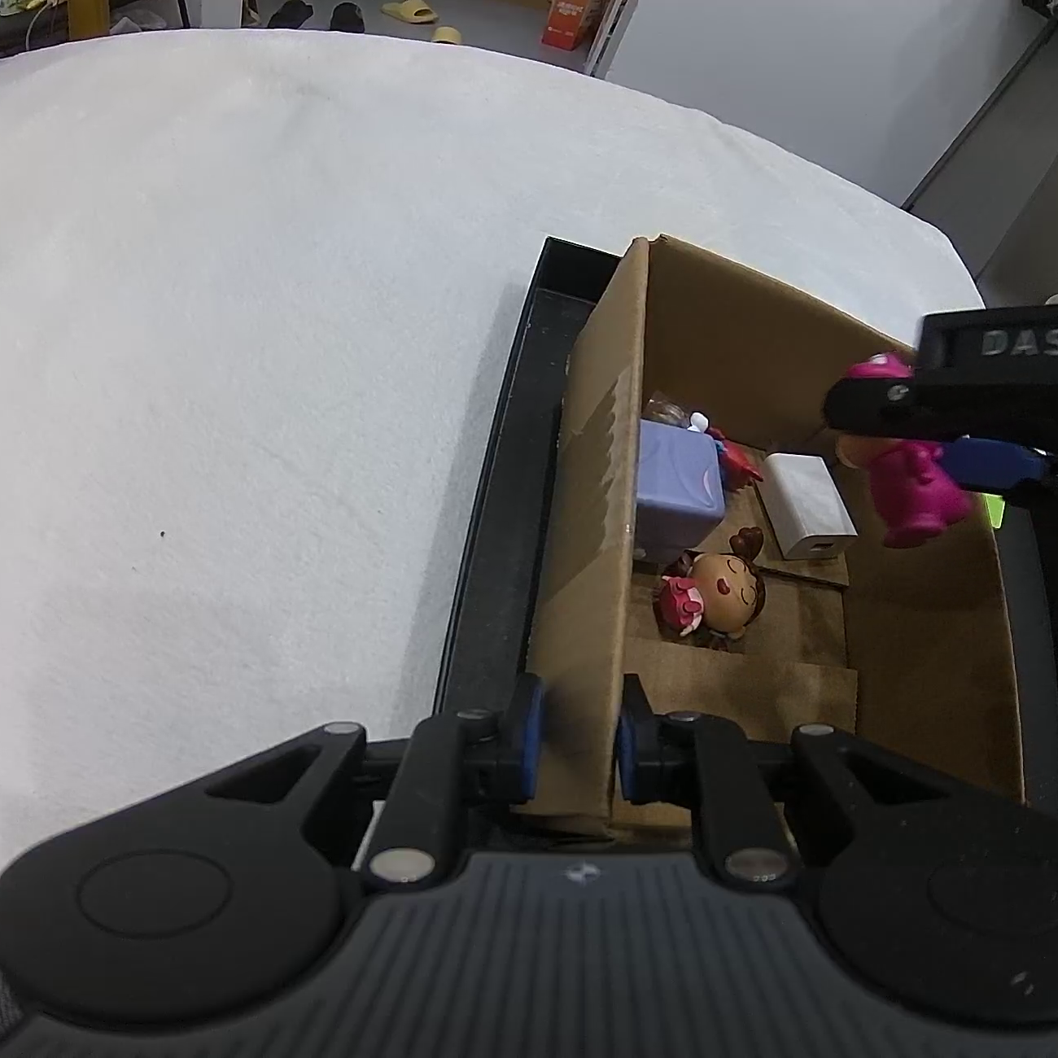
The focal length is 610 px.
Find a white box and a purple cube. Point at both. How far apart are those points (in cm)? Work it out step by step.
White box: at (810, 519), depth ≈ 24.2 cm
Purple cube: at (679, 483), depth ≈ 19.9 cm
Difference across the image ≈ 6.5 cm
Depth difference = 24.2 - 19.9 = 4.3 cm
Straight-line distance = sqrt(difference across the image^2 + depth difference^2) = sqrt(6.5^2 + 4.3^2) = 7.8 cm
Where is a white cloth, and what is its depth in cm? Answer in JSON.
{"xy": [231, 273], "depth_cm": 24.6}
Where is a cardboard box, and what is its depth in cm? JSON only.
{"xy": [896, 652], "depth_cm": 21.8}
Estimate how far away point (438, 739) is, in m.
0.090
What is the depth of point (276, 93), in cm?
33.1
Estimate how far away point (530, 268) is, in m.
0.303
